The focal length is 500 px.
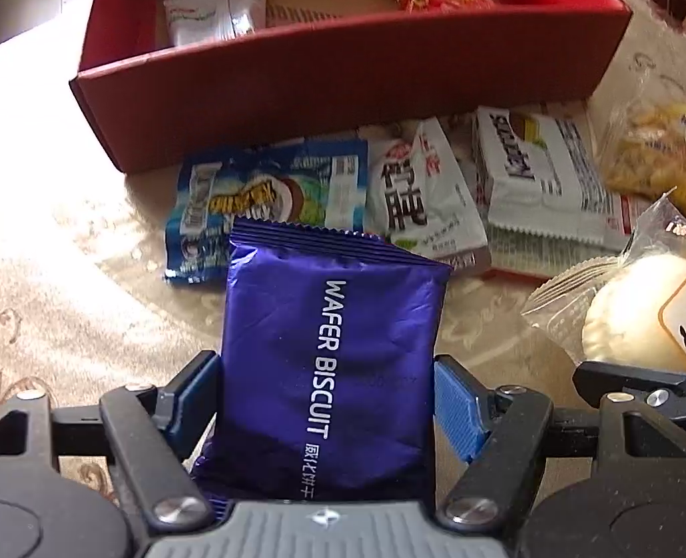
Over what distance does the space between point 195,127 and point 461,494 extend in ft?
0.654

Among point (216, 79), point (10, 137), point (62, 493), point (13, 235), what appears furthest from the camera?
point (10, 137)

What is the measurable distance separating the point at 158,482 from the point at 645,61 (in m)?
0.377

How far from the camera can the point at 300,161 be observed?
220mm

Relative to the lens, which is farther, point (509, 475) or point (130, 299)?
point (130, 299)

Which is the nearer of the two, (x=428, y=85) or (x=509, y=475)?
(x=509, y=475)

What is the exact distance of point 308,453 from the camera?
138mm

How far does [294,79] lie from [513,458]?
18.2 centimetres

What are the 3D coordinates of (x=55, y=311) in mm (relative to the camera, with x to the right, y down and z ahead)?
(-132, 17, 201)

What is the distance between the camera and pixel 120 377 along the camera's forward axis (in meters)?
0.191

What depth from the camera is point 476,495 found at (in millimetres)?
66

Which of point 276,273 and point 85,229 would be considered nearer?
point 276,273

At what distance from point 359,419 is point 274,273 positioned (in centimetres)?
5.2

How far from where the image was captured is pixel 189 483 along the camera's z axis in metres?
0.069

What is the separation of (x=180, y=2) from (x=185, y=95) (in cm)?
14.5

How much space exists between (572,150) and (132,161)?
21.5 cm

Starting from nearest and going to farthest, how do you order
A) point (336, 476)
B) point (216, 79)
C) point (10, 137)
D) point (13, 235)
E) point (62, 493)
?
point (62, 493) < point (336, 476) < point (216, 79) < point (13, 235) < point (10, 137)

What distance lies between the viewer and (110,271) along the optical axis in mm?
211

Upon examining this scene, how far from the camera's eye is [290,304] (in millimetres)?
151

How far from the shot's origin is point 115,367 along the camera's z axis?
0.192 metres

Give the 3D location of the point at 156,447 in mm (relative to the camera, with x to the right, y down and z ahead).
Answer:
(-32, 29, 78)

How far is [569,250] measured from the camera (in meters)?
0.211

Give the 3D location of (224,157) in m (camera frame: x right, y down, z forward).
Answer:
(-0.057, -0.058, 0.228)
